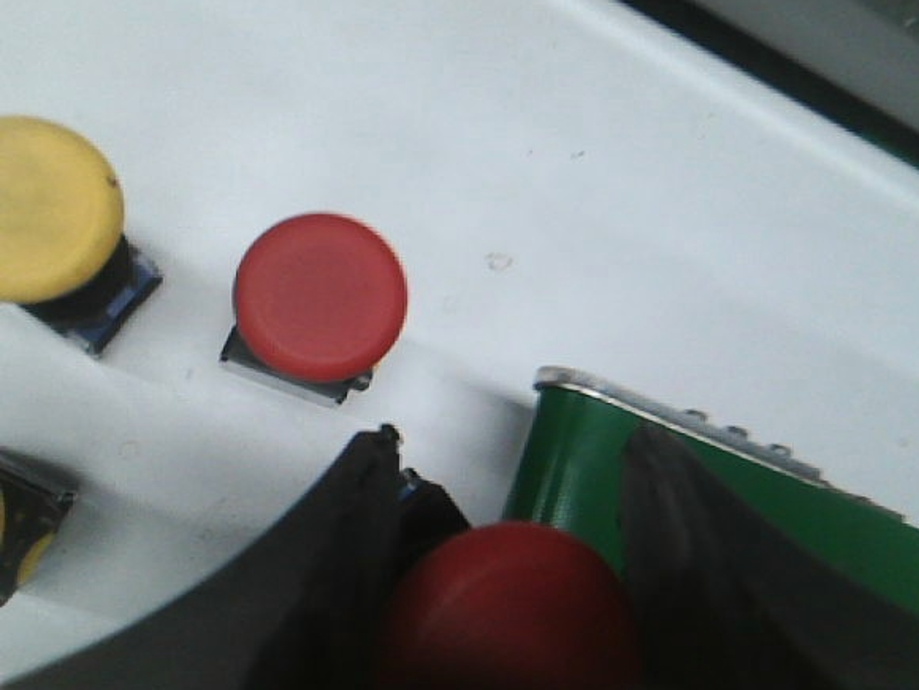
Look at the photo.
| required jaw opening for the red button seen at (322, 292) | 1.5 in |
